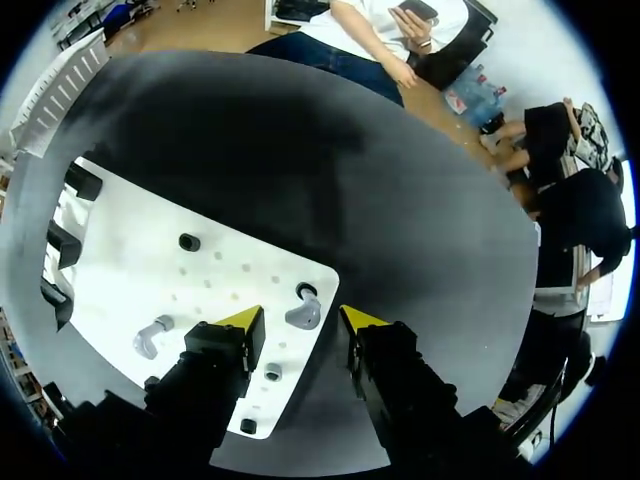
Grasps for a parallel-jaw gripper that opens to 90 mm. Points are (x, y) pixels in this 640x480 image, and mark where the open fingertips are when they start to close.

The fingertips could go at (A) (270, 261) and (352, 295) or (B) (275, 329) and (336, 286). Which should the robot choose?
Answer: B

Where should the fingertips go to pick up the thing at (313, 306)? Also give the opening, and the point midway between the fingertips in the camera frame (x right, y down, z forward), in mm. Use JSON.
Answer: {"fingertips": [[276, 285], [329, 317]], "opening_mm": 38, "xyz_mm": [-3, 42, 123]}

